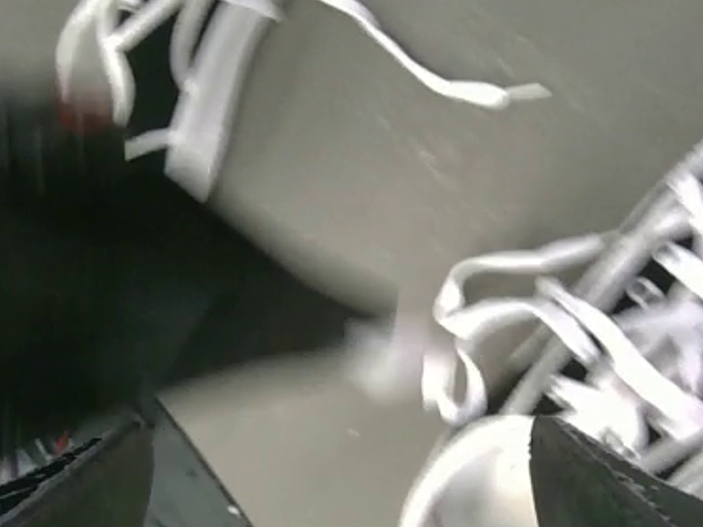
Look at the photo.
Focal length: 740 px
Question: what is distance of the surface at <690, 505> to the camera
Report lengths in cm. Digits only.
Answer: 9.6

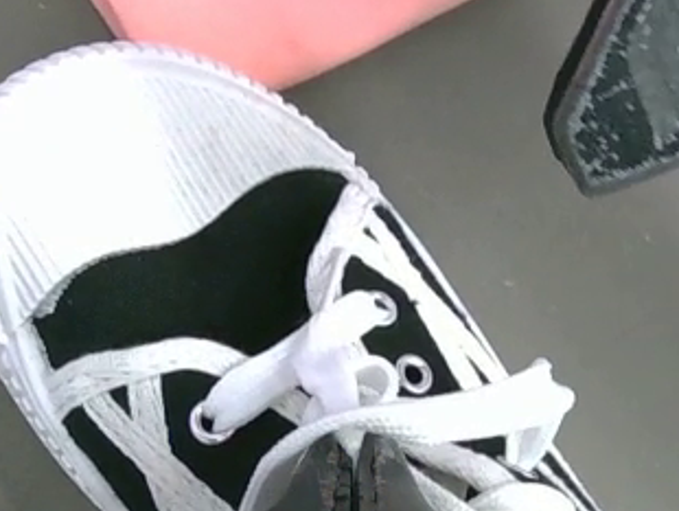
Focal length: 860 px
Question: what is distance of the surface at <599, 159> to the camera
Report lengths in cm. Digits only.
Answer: 11.6

